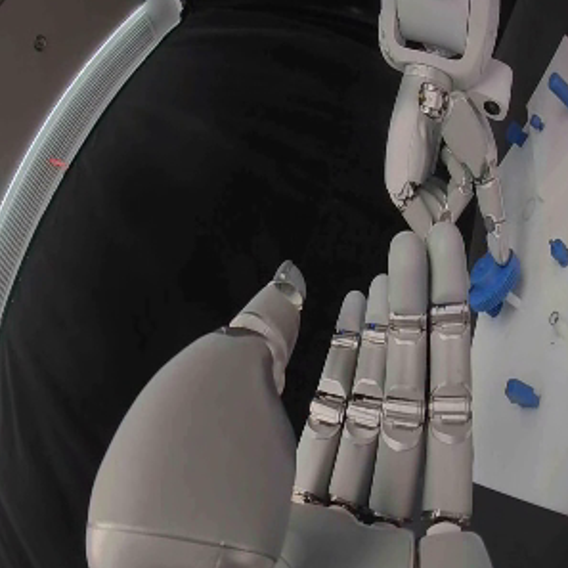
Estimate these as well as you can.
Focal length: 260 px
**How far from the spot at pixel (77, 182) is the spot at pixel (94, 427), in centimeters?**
85.0 cm

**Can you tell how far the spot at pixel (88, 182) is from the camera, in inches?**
Estimated at 35.4 in.

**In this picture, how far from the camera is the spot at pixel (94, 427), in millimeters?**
Estimated at 585 mm.

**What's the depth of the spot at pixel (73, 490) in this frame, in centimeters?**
Depth: 52.6 cm.

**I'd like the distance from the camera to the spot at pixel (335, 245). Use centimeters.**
Somewhere near 64.5 cm.

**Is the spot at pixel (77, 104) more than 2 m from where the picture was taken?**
No.

